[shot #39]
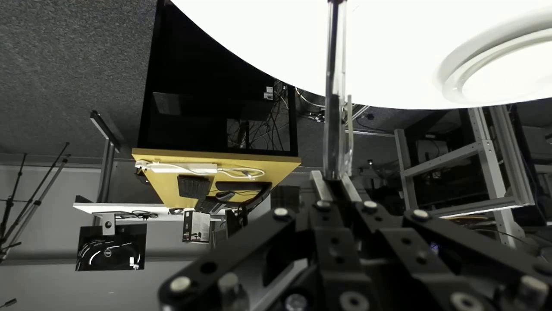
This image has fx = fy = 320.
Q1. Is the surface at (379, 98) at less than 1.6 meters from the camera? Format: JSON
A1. {"answer": true}

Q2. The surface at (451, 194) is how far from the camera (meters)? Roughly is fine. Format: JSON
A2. {"answer_m": 2.1}

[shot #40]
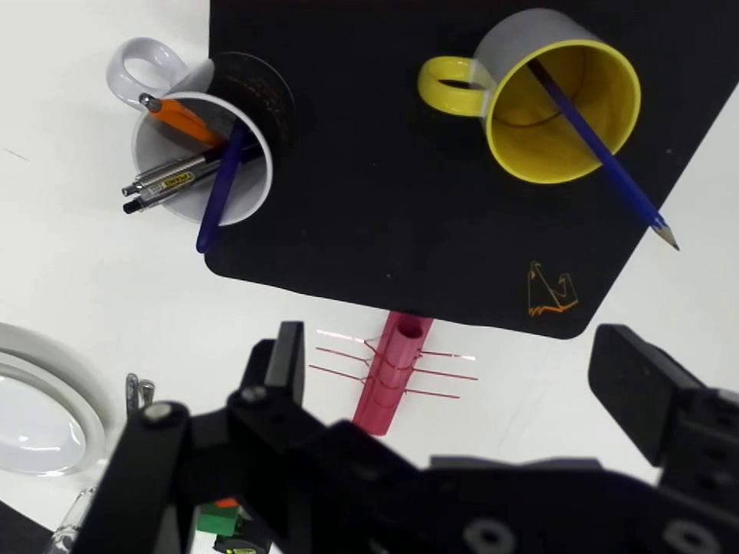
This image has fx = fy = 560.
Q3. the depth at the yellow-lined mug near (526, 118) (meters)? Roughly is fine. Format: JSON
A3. {"answer_m": 0.4}

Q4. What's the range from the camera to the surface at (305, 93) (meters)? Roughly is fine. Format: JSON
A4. {"answer_m": 0.4}

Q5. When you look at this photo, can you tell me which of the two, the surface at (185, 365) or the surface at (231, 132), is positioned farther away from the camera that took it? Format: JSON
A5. {"answer": "surface at (185, 365)"}

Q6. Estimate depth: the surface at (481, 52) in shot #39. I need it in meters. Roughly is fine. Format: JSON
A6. {"answer_m": 0.5}

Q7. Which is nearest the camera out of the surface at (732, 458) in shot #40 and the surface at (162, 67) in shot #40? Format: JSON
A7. {"answer": "surface at (732, 458) in shot #40"}

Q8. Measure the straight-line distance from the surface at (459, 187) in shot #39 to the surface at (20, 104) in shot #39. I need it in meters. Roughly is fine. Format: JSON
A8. {"answer_m": 3.0}

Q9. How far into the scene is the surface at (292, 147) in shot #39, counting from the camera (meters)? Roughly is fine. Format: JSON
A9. {"answer_m": 1.2}

